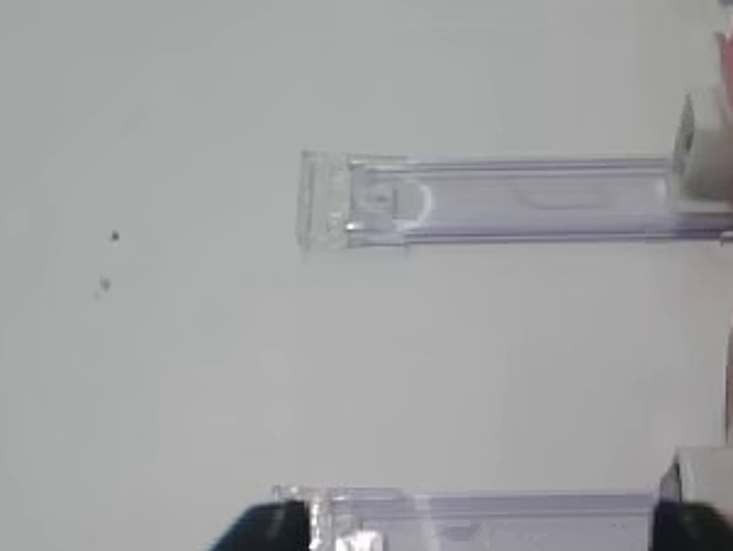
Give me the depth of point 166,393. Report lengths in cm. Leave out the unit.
38.7
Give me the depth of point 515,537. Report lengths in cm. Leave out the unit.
34.0
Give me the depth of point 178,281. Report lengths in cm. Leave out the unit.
41.2
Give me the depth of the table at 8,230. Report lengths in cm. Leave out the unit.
43.5
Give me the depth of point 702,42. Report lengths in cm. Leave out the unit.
45.2
